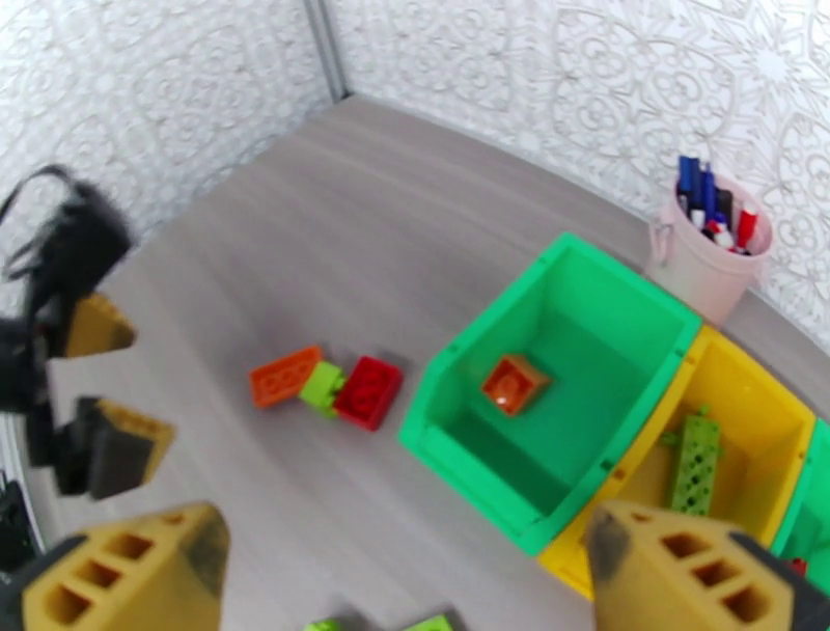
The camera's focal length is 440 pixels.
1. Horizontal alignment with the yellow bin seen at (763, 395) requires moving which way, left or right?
Right.
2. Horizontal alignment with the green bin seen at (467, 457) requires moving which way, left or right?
Right.
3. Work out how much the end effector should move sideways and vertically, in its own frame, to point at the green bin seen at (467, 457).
3.2 cm to the right, then 10.5 cm down.
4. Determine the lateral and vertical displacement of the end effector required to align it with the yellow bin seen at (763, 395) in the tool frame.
23.5 cm to the right, then 5.8 cm down.
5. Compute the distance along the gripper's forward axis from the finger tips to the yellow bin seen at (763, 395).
10.5 cm.
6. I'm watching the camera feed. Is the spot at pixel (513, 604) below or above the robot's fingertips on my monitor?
Below.
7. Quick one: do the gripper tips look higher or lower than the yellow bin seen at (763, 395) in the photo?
Lower.
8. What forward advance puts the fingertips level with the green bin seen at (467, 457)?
12.8 cm.
